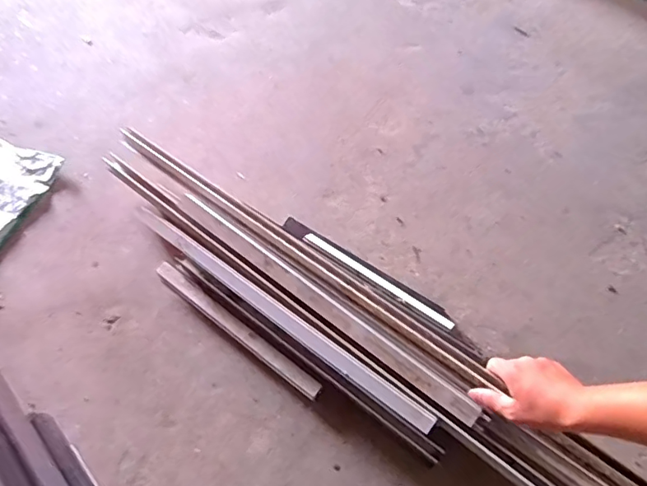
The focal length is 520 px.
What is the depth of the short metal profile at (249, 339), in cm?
80.0
